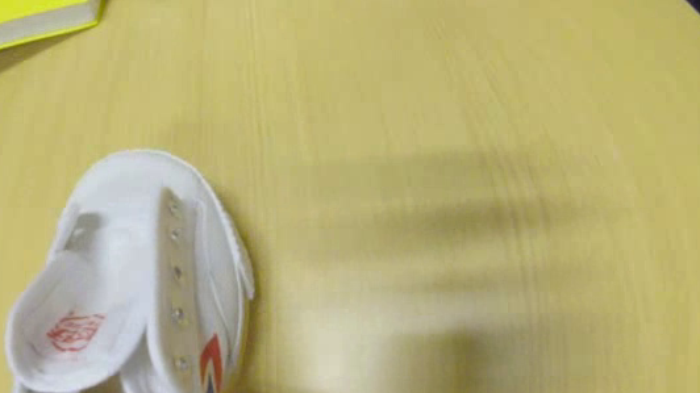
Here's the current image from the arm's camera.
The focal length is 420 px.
Give the 3D distance separating the spot at pixel column 405, row 231 and the wooden table at column 467, row 141. I need it in inches. Digits only.
2.8
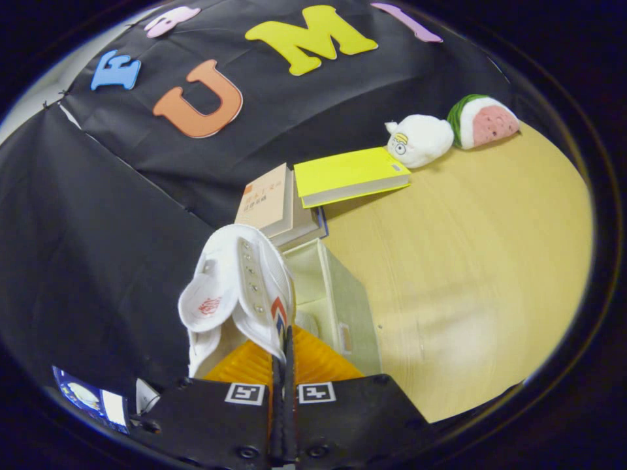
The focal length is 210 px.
Give the 3D distance separating the open cream fabric storage box at column 346, row 307 and the spot at pixel column 167, row 227. I need it in inches. Digits only.
31.9
